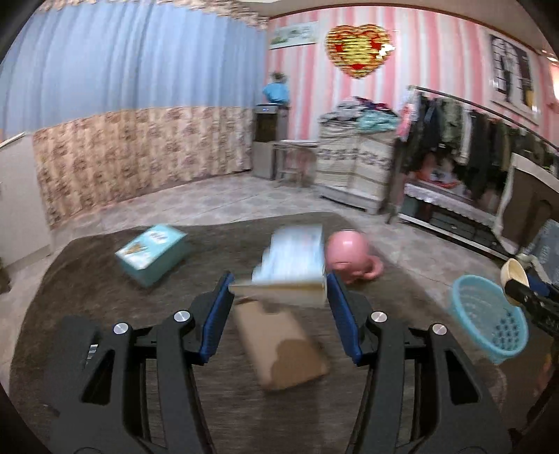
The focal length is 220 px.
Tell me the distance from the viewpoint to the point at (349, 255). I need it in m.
Estimated at 0.33 m.

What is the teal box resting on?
The teal box is resting on the dark grey covered surface.

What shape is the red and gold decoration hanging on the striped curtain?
It is heart-shaped.

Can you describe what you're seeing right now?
I see my gripper holding something pale and blurry over a dark grey covered surface with a few objects on it, in a room with curtains and a clothes rack behind.

